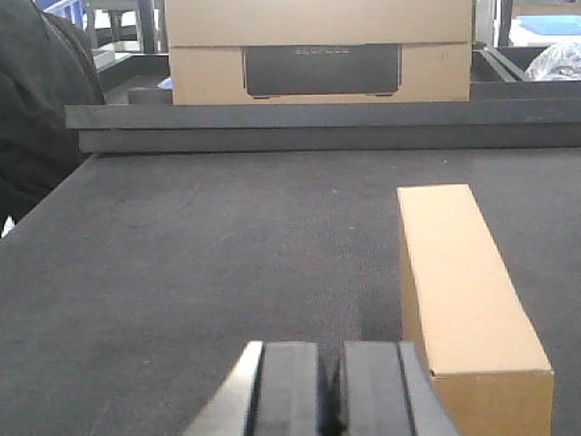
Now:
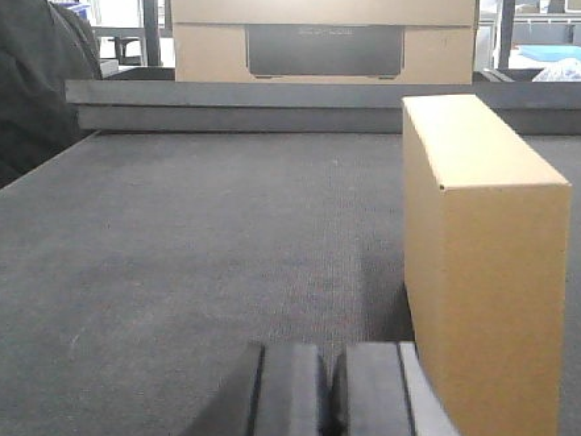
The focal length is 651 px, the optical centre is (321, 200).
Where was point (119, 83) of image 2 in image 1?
[118, 108]
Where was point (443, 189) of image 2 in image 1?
[435, 376]
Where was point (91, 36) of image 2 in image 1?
[87, 41]
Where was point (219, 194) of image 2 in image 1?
[222, 238]
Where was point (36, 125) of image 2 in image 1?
[37, 145]
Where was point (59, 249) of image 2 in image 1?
[70, 316]
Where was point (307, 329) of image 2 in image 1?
hidden
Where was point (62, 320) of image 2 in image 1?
[78, 412]
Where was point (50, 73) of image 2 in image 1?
[49, 91]
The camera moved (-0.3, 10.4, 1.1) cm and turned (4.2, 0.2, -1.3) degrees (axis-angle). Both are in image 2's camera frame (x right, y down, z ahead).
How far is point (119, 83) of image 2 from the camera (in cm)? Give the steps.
Match in image 1: (118, 108)
Lens distortion: small
With the camera's turn undone = (118, 108) rotated by (-4.2, -0.2, 1.3) degrees = (119, 152)
Shift in y = 152 - 83 = 69 px
Pixels from centre = 152 - 200 = -48 px
Depth = (focal length * move down - pixels from centre * move ahead) / shift = (651 * 10.4 - (-48) * 1.1) / 69 = (6770.4 - (-52.8)) / 69 = 6823.2 / 69 = 98.9 cm
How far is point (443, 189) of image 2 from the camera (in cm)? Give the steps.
Match in image 1: (435, 376)
Lens distortion: small
With the camera's turn undone = (435, 376) rotated by (-4.2, -0.2, 1.3) degrees = (431, 431)
Shift in y = 431 - 189 = 242 px
Pixels from centre = 431 - 200 = 231 px
Depth = (focal length * move down - pixels from centre * move ahead) / shift = (651 * 10.4 - 231 * 1.1) / 242 = (6770.4 - 254.1) / 242 = 6516.3 / 242 = 26.9 cm
